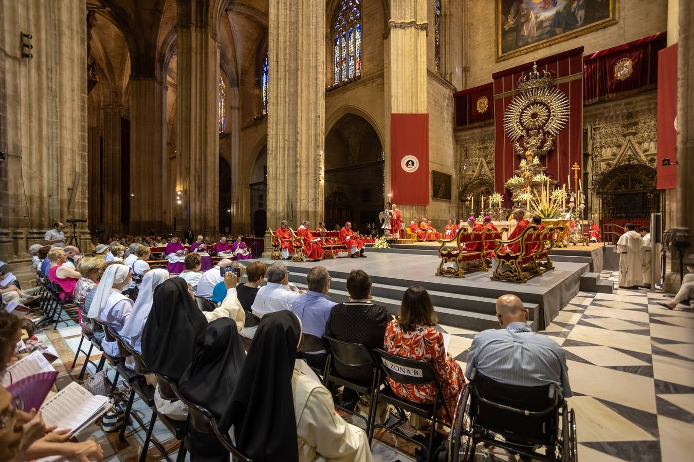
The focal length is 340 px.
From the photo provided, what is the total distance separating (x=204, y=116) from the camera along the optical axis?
17.0 metres

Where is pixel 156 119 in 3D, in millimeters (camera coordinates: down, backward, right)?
(-6759, -20438, -11513)

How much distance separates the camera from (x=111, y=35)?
23.5 metres

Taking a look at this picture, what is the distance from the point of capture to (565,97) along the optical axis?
47.5 feet

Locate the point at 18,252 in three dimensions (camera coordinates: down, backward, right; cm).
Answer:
(46, -715, -694)

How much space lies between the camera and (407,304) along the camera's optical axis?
2037mm

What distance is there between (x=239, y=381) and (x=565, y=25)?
21.3 metres

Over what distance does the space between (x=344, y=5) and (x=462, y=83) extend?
27.6 feet

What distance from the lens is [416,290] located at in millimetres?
2078

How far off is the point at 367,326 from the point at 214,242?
1573 centimetres

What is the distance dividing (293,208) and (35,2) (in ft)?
25.7

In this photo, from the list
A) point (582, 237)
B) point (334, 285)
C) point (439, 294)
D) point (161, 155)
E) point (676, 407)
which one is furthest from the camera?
point (161, 155)

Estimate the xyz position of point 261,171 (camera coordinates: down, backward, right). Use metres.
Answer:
(-4.82, -27.22, -6.85)

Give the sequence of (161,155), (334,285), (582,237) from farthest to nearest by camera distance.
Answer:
(161,155) → (582,237) → (334,285)

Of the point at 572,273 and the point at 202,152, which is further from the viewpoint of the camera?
the point at 202,152

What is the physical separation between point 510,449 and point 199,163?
1785 centimetres

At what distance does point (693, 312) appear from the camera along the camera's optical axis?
201 inches

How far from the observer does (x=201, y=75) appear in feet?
56.0

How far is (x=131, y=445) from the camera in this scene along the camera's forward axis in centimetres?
225

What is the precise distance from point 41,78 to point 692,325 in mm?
12601

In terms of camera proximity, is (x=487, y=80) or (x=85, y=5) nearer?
(x=85, y=5)

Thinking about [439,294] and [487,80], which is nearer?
[439,294]

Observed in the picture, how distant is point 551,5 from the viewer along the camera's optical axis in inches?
648
